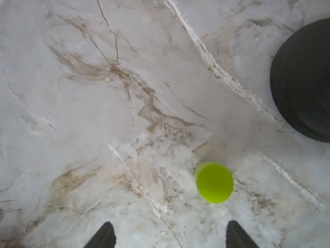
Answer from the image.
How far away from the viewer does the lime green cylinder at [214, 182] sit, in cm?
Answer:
14.5 cm
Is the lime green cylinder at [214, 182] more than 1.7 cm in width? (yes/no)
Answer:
Yes
